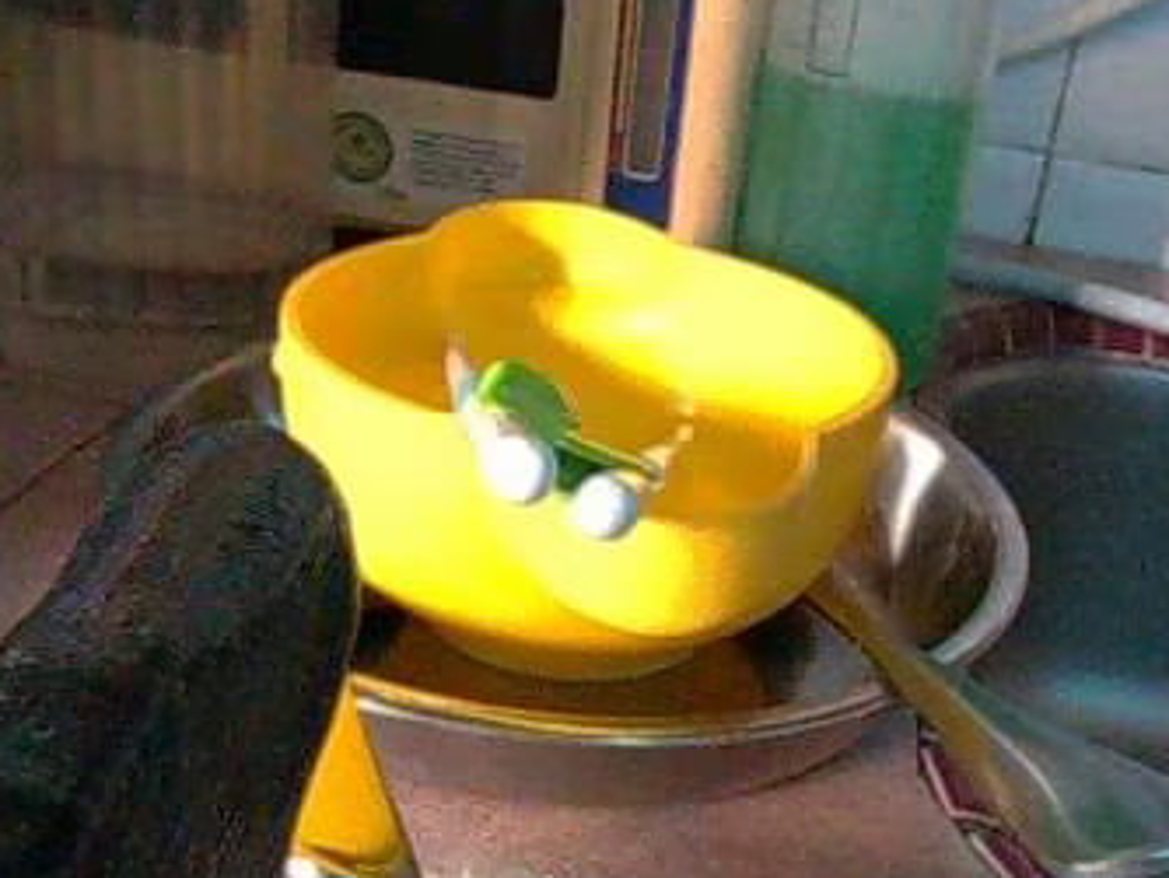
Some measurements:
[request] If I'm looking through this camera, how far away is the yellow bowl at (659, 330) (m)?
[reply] 0.308 m
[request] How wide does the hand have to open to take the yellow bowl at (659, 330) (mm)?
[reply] 98 mm
